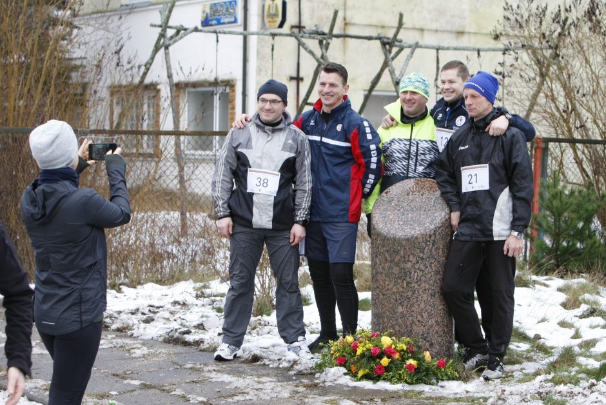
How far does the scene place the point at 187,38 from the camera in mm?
16859

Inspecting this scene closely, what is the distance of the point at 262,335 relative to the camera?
6.76 m

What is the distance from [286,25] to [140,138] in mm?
7208

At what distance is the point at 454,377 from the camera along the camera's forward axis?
213 inches

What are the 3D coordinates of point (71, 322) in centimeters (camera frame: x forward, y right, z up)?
(382, -101, -52)

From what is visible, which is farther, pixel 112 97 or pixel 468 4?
pixel 468 4

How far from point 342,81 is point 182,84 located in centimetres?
1103

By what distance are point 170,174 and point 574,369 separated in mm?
5780

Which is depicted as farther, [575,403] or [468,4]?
[468,4]

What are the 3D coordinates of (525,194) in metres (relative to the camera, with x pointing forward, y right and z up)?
(5.31, 1.34, 0.05)

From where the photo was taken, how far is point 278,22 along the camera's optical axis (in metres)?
15.5

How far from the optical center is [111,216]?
157 inches

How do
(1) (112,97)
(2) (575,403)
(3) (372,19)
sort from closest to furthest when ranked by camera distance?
(2) (575,403) < (1) (112,97) < (3) (372,19)

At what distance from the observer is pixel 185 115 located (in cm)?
1733

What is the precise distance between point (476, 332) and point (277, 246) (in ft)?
4.76

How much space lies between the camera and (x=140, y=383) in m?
5.42

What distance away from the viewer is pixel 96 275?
13.0 feet

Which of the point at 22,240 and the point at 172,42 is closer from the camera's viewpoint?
the point at 22,240

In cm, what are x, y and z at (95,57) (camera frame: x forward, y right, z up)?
(1226, -291, 202)

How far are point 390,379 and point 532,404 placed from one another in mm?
892

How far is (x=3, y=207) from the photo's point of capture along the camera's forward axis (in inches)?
345

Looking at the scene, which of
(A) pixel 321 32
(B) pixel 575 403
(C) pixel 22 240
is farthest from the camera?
(A) pixel 321 32

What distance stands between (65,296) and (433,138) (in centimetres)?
291
